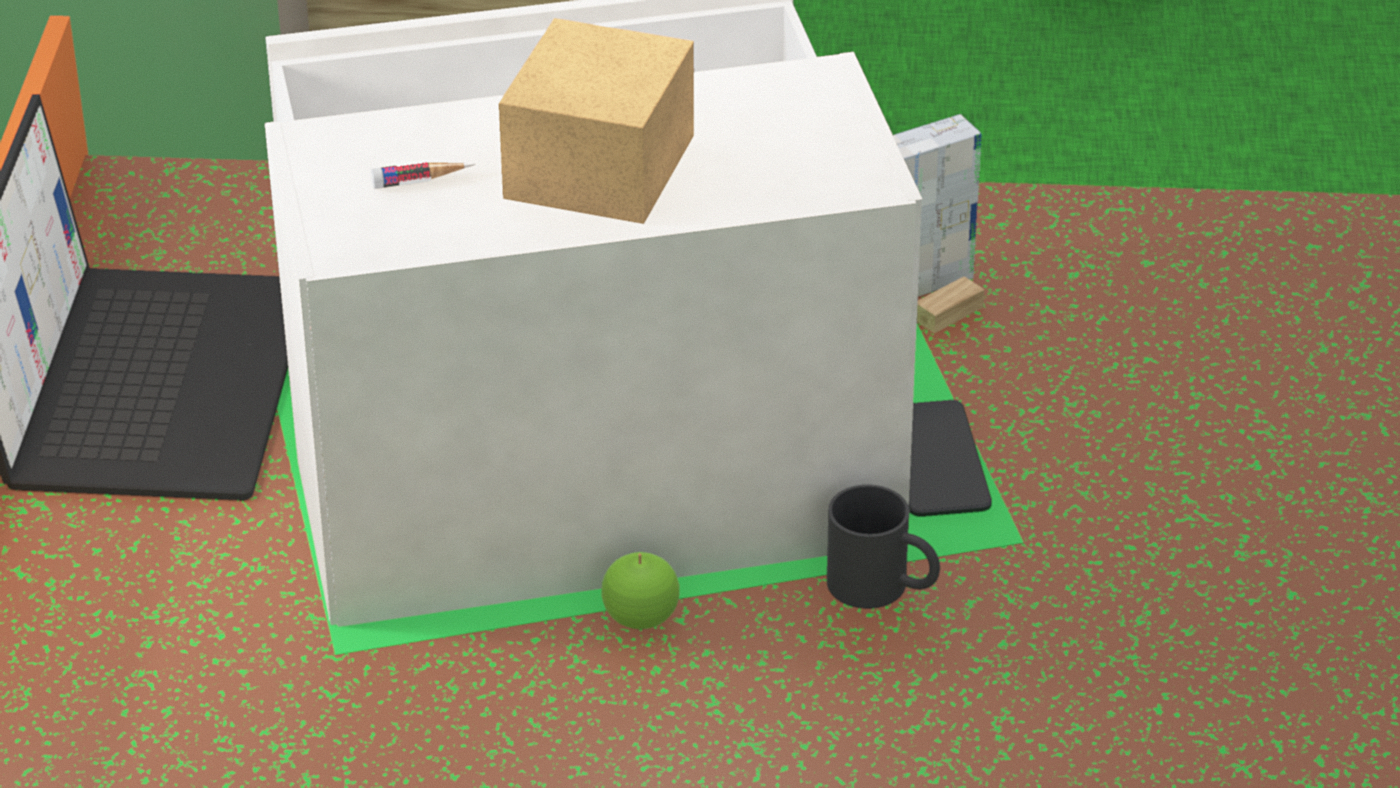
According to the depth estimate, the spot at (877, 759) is 2.92 m from the camera.
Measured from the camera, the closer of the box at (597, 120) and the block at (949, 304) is the box.
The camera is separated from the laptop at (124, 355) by 3.34 m.
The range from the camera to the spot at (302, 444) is 3.11 m.
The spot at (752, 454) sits 3.03 m from the camera.
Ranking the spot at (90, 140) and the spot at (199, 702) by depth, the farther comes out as the spot at (90, 140).
